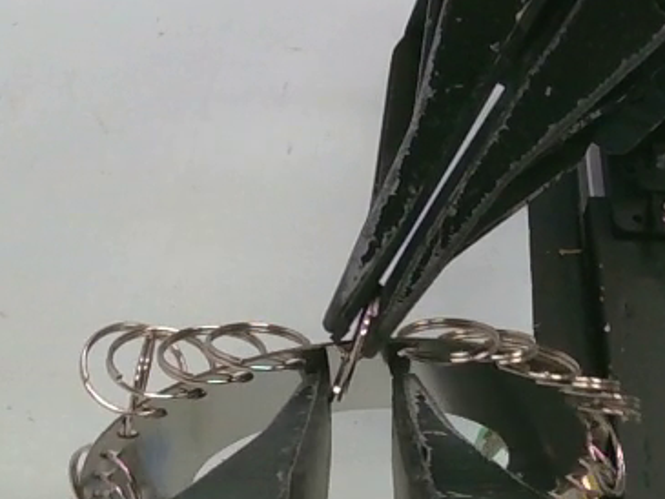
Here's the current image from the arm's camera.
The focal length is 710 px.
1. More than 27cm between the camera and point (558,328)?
Yes
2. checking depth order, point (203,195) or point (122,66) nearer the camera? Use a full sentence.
Of point (203,195) and point (122,66), the camera is closer to point (203,195).
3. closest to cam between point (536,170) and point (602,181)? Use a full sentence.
For point (536,170) versus point (602,181), closer to the camera is point (536,170).
